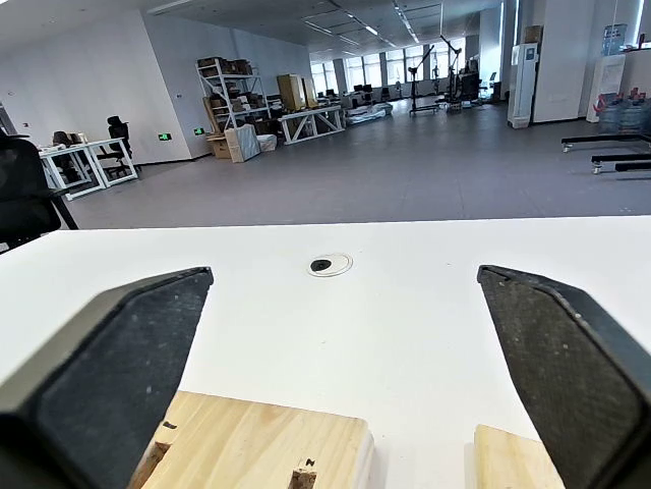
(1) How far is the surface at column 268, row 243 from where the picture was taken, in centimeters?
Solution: 46.8
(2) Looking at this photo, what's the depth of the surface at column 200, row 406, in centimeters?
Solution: 19.4
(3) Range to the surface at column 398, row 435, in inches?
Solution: 7.5
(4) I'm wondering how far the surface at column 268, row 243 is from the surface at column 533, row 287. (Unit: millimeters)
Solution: 426
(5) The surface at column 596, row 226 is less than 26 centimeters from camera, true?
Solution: no
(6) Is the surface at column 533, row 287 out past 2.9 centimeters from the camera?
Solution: yes
